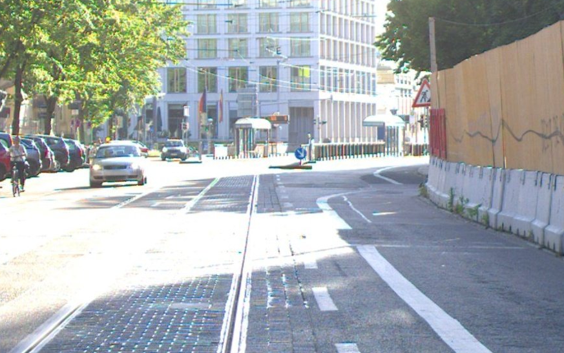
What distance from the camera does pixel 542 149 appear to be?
35.0 m

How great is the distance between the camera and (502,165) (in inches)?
1587

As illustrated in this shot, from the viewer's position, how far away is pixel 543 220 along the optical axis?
3350 centimetres

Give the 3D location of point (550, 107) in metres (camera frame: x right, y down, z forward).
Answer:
(4.06, -1.04, 33.55)

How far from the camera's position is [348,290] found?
70.9ft

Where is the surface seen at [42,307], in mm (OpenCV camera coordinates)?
(-2112, 1148, 19543)

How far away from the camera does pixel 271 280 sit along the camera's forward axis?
23187 mm

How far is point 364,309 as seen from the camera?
1926cm

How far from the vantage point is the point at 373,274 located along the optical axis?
2418cm

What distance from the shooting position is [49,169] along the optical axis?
63.2 m

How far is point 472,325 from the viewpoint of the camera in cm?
1754

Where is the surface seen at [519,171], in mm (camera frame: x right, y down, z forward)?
(4089, -80, 38204)

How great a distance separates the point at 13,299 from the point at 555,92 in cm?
1410

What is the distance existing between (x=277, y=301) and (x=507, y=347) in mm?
4652
